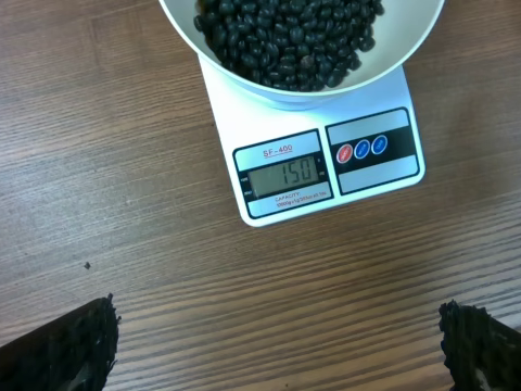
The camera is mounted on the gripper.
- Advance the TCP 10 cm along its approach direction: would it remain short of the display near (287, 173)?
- yep
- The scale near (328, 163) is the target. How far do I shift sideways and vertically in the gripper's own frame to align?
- 3.1 cm right, then 2.5 cm down
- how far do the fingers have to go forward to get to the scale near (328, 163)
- 18.6 cm
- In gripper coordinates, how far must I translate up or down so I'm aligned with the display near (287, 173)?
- 3.1 cm down
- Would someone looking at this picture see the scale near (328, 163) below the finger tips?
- nope
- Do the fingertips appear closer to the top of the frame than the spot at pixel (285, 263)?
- nope
